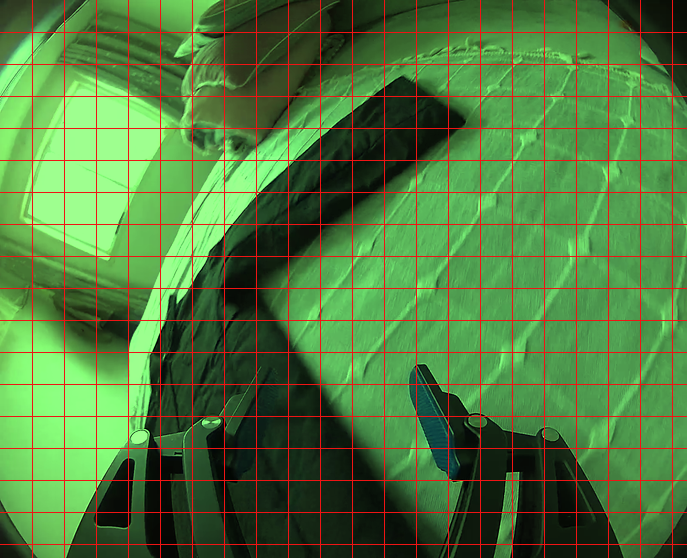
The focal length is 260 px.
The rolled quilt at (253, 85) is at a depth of fifty centimetres.
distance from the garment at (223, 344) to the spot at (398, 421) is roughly twenty-three centimetres
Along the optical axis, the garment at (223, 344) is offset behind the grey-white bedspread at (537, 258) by seventeen centimetres.
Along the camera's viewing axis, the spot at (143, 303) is one hundred ninety-five centimetres out.
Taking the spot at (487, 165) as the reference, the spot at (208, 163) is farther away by one hundred seventy centimetres.
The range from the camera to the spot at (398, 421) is fifteen centimetres.
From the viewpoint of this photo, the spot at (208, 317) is thirty-six centimetres away.
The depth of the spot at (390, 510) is twelve centimetres.
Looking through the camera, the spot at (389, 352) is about seventeen centimetres away.
